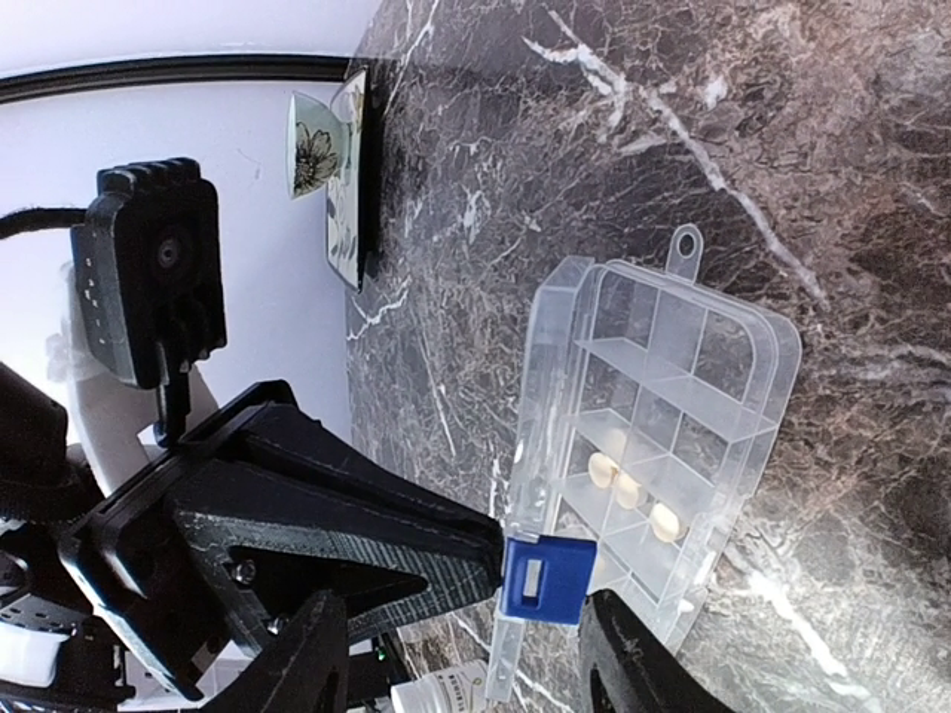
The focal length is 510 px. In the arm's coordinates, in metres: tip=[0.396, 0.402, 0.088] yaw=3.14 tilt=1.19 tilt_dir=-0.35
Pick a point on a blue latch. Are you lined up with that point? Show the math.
Blue latch: at (550, 571)
Spot straight below the gripper: (560, 589)
Error right in the picture ≈ -0.002 m
Error up in the picture ≈ 0.004 m
Picture right, in the arm's axes = (cos(yaw), sin(yaw)) = (cos(3.14), sin(3.14)) = (-1.000, 0.002)
Picture up, in the arm's axes = (-sin(yaw), cos(yaw)) = (-0.002, -1.000)
Move = error right · picture right + error up · picture up = -0.002 · (-1.000, 0.002) + 0.004 · (-0.002, -1.000) = (0.002, -0.004) m
New position = tip + move = (0.396, 0.402) + (0.002, -0.004) = (0.398, 0.398) m
Length of the move = √(0.002² + (-0.004)²) = 0.004 m
Lined up (within 0.02 m)? 0.004 < 0.02, so yes
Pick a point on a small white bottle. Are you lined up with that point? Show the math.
Small white bottle: at (453, 689)
Spot straight below the gripper: (560, 589)
Error right in the picture ≈ -0.136 m
Error up in the picture ≈ -0.163 m
Picture right, in the arm's axes = (cos(yaw), sin(yaw)) = (cos(3.14), sin(3.14)) = (-1.000, 0.002)
Picture up, in the arm's axes = (-sin(yaw), cos(yaw)) = (-0.002, -1.000)
Move = error right · picture right + error up · picture up = -0.136 · (-1.000, 0.002) + (-0.163) · (-0.002, -1.000) = (0.136, 0.163) m
New position = tip + move = (0.396, 0.402) + (0.136, 0.163) = (0.532, 0.565) m
Length of the move = √(0.136² + 0.163²) = 0.212 m
Lined up (within 0.02 m)? 0.212 ≥ 0.02, so no
